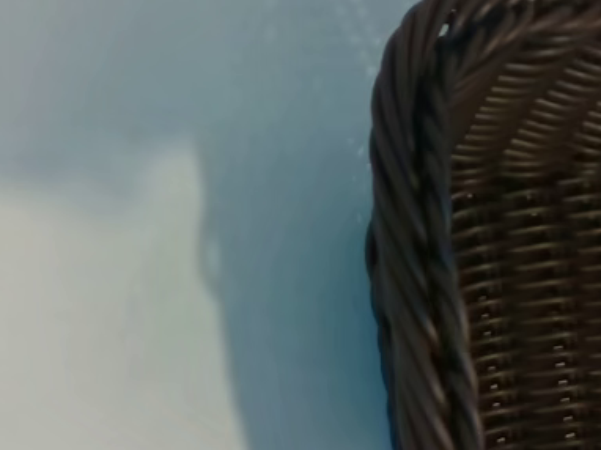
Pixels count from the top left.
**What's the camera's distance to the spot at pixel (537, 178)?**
around 0.282m

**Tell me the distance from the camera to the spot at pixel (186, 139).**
around 0.284m

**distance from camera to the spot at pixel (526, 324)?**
around 0.282m

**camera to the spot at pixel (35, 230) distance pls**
around 0.275m

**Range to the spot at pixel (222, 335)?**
around 0.284m

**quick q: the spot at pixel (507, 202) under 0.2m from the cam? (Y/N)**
N

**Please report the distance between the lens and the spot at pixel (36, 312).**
around 0.274m

